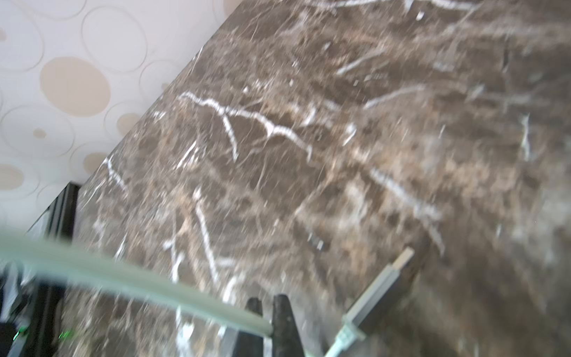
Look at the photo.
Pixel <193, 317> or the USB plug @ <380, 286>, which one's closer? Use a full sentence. Of the USB plug @ <380, 286> and pixel <193, 317>, the lower depth value goes to the USB plug @ <380, 286>.
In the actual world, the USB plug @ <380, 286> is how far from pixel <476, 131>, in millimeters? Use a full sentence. Going straight from the USB plug @ <380, 286> to pixel <476, 131> covers 102 millimeters.
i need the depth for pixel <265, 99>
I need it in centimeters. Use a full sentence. Seen from the camera, pixel <265, 99> lies at a depth of 26.4 centimeters.
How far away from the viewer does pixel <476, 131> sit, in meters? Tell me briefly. Measured from the camera, pixel <476, 131> is 0.146 meters away.
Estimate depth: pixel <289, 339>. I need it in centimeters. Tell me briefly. Pixel <289, 339> sits 7.0 centimeters from the camera.
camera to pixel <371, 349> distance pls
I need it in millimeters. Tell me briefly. The range from the camera to pixel <371, 349> is 124 millimeters.
